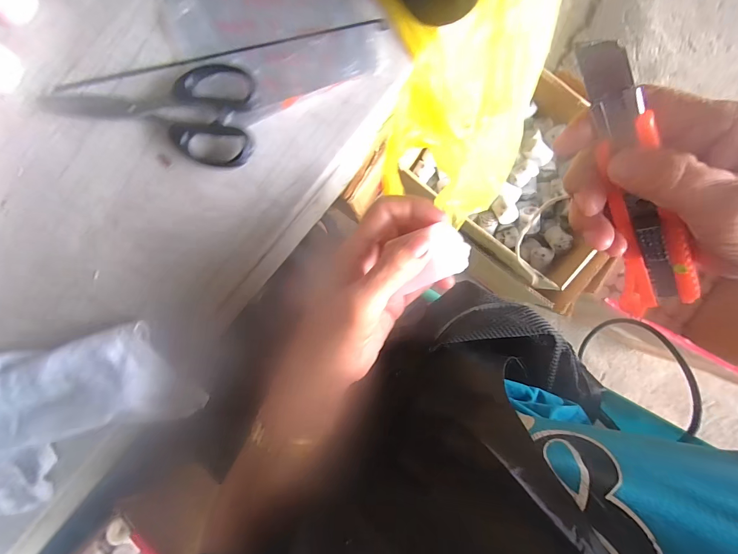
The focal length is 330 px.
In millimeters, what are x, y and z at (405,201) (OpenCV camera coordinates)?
(23, -47, 205)

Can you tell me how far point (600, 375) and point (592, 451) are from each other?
88.8 cm

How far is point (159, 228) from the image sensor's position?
0.25 m

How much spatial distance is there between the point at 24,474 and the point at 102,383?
0.379 feet

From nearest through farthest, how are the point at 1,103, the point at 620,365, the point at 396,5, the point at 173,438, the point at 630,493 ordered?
1. the point at 630,493
2. the point at 396,5
3. the point at 1,103
4. the point at 173,438
5. the point at 620,365

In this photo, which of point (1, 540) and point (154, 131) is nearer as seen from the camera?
point (154, 131)

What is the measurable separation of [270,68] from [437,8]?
122 mm

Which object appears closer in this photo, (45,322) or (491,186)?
(45,322)

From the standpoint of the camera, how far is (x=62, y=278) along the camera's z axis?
251mm

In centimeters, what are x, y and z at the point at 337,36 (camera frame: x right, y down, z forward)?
(-2.2, -16.8, 23.0)

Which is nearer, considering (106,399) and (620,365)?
(106,399)

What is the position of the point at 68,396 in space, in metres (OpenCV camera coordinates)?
(-0.215, 0.085, 0.235)

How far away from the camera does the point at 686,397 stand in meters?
0.88

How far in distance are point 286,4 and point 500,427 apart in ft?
1.08

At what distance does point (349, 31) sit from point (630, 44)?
1.12 m

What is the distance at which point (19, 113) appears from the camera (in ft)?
0.83

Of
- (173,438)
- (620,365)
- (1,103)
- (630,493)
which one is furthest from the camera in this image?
(620,365)

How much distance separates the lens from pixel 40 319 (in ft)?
0.84

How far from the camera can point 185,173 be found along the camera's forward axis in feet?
0.80

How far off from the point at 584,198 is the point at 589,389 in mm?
256

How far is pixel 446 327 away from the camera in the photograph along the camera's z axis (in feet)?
1.12

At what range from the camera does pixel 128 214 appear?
9.68 inches

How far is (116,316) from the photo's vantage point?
0.814 feet
